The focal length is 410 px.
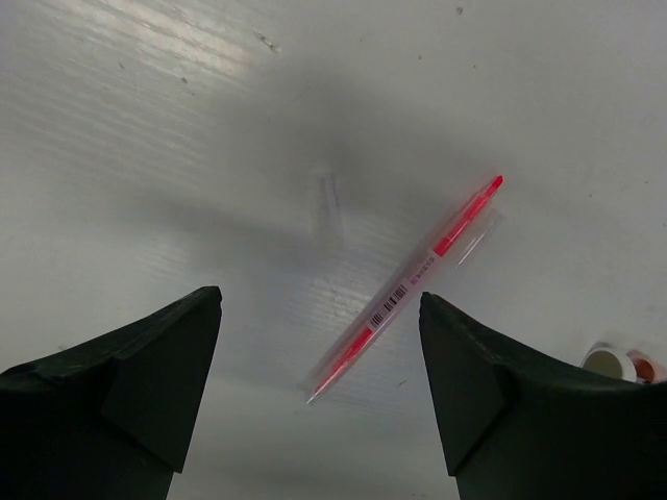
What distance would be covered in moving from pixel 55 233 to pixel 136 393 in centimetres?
11.1

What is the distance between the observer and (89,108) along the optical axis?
5.96 inches

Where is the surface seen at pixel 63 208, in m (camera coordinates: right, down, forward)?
(-0.108, -0.018, 0.162)

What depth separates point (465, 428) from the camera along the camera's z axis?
0.10 meters

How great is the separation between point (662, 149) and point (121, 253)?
25.8 cm

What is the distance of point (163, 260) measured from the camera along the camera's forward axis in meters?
0.18

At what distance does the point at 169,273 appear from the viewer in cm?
17.9

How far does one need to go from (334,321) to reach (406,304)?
37 millimetres

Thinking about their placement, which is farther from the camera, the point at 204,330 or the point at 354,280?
the point at 354,280

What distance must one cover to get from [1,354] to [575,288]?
0.28 metres

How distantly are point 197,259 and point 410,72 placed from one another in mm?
120

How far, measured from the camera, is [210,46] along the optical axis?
151 mm

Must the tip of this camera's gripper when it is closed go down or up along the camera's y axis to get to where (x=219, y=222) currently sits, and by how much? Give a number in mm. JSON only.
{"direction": "up", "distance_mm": 30}

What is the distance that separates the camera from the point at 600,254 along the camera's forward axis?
215 mm

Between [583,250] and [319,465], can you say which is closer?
[583,250]

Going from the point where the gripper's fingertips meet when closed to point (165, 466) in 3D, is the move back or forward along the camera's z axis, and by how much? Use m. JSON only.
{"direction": "back", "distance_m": 0.046}

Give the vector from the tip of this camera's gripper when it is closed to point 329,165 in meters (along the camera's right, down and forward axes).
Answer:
(0.004, -0.054, 0.025)

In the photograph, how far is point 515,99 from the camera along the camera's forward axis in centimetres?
17.8

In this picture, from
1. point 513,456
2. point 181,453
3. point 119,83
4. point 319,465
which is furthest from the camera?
point 319,465

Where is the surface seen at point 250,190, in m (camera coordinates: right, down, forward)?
(-0.035, -0.027, 0.172)

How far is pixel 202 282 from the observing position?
0.18m

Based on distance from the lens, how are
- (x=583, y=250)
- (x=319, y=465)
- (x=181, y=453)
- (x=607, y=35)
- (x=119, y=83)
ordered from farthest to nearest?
(x=319, y=465) → (x=583, y=250) → (x=607, y=35) → (x=119, y=83) → (x=181, y=453)

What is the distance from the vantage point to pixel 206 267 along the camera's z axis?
0.18 meters

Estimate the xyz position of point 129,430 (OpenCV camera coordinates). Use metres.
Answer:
(-0.043, 0.037, 0.085)

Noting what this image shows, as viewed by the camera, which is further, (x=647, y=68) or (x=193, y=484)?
(x=193, y=484)

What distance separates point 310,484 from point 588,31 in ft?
0.88

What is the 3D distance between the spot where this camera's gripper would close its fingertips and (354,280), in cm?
4.9
